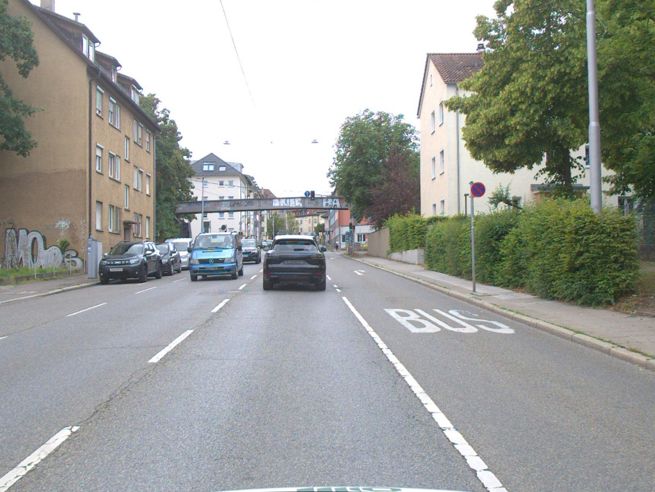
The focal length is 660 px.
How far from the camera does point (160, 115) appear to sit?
2261 inches

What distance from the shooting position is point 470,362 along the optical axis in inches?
337

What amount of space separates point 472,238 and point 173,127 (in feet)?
126

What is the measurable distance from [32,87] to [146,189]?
13139 millimetres

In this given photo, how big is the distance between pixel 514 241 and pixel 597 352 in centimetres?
1017

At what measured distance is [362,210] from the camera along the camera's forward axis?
57.6 m

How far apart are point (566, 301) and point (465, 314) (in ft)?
7.66

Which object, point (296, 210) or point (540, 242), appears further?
point (296, 210)

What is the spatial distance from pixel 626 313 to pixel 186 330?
26.8ft

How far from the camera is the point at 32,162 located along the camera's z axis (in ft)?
105

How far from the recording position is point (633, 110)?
22637 mm

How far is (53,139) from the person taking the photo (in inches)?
1265

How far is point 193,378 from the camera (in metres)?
7.23

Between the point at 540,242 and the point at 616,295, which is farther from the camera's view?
the point at 540,242

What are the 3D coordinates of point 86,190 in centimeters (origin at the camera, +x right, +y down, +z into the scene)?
(-1181, -262, 3216)

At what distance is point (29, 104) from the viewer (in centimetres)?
3210

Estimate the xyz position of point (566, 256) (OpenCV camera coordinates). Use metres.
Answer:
(5.41, 0.21, 15.06)

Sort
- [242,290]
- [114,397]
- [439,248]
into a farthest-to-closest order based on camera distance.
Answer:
[439,248], [242,290], [114,397]

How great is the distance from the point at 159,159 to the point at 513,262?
37.5 meters

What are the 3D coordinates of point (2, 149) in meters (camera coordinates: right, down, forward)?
(-14.80, -4.21, 29.81)

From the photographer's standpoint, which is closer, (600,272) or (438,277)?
(600,272)

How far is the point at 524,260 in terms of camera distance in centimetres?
1770

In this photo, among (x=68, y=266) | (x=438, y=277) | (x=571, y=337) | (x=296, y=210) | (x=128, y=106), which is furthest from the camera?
(x=296, y=210)
